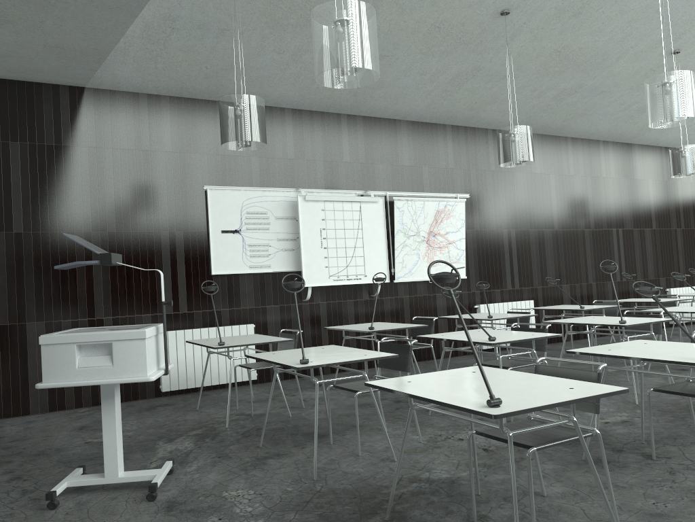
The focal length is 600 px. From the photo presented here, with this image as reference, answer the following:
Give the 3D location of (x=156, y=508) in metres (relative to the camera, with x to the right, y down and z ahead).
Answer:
(-1.01, 1.30, 3.17)

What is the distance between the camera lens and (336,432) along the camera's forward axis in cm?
453

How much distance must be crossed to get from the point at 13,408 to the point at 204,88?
3772 millimetres

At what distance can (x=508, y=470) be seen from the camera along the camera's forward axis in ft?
11.4

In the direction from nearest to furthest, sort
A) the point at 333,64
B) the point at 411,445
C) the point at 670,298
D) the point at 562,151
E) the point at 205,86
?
the point at 333,64 < the point at 411,445 < the point at 205,86 < the point at 670,298 < the point at 562,151

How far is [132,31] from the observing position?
221 inches

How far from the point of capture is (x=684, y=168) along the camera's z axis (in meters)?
7.55

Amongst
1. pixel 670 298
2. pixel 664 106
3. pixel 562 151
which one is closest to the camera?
pixel 664 106

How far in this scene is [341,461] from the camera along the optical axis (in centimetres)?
380

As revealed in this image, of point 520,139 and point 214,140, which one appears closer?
point 520,139

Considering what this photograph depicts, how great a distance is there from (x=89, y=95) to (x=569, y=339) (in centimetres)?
750

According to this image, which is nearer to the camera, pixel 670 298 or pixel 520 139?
pixel 520 139

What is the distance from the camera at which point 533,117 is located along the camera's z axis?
881 cm

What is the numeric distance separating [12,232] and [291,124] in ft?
10.8

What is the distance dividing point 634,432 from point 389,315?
3.98 m

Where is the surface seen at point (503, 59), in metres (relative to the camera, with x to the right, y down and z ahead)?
(1.87, -2.42, 7.23)

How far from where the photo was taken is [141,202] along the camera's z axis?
251 inches

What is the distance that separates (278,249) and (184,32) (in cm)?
253

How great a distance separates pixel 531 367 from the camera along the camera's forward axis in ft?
23.2

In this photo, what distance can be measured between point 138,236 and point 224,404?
199 cm

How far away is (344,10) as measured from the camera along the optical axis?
3207 mm

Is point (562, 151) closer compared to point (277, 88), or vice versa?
point (277, 88)

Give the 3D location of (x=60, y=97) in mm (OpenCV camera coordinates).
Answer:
(-2907, -1651, 6087)
